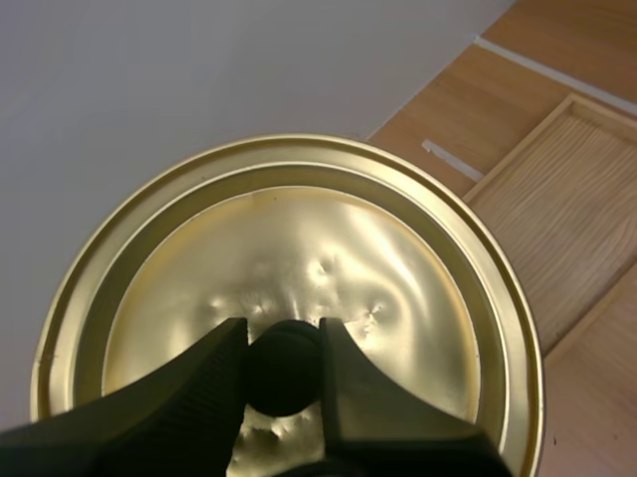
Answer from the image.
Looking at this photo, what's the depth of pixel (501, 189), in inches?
16.0
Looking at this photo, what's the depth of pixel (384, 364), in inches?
5.4
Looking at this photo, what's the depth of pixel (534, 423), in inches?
4.7
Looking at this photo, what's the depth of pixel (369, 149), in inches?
5.6
